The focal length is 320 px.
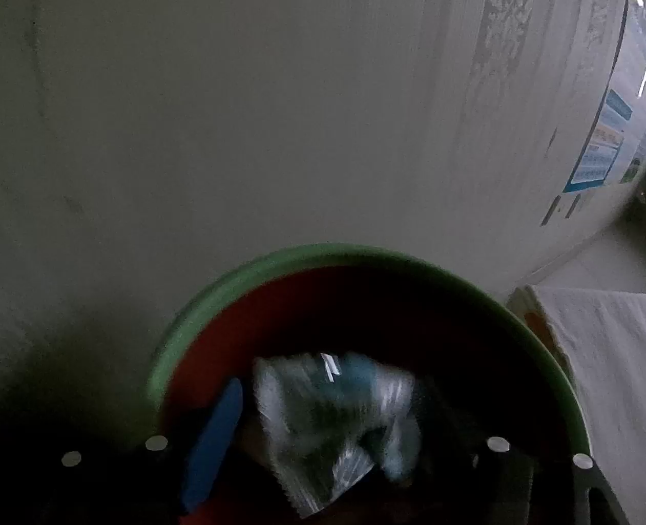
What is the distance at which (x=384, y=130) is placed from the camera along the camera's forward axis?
0.251 m

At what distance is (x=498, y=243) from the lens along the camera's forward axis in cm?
51.9

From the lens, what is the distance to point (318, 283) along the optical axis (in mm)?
185

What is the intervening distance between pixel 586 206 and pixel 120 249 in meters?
1.109

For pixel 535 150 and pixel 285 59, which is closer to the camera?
pixel 285 59

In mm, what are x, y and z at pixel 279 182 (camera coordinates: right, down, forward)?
(-34, -64, 241)

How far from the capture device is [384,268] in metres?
0.187

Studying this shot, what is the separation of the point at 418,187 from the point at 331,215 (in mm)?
105

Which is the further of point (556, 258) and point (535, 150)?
point (556, 258)

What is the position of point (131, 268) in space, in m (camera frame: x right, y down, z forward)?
(-0.153, 0.000, 0.219)

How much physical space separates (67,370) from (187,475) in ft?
0.971

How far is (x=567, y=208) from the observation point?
24.42 inches

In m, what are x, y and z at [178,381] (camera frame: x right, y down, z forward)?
(-0.069, 0.055, 0.130)

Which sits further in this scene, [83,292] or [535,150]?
[535,150]

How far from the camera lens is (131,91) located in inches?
5.58

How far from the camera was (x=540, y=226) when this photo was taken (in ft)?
1.930

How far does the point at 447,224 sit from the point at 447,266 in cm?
10.2

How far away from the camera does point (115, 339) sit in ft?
0.820

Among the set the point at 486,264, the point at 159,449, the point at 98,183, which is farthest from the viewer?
the point at 486,264

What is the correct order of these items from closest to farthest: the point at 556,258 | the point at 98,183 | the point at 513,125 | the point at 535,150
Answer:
the point at 98,183, the point at 513,125, the point at 535,150, the point at 556,258

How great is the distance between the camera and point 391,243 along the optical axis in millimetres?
362

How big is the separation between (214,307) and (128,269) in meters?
0.121

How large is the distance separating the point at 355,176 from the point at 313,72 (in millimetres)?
105
